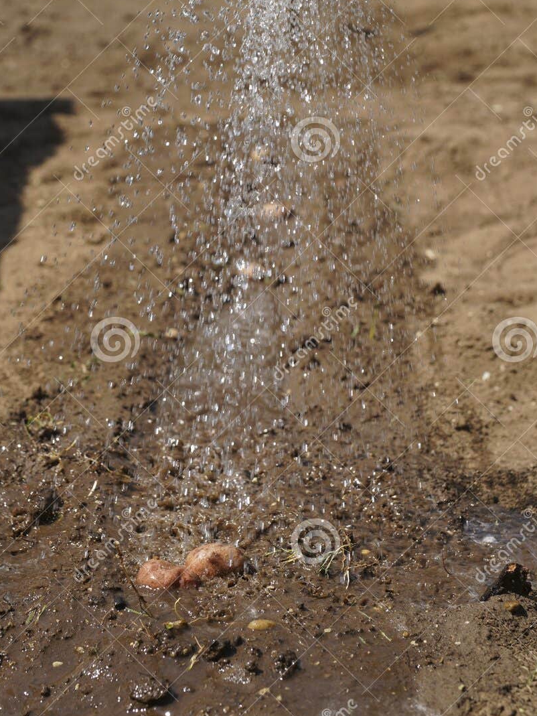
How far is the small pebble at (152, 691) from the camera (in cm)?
277.3
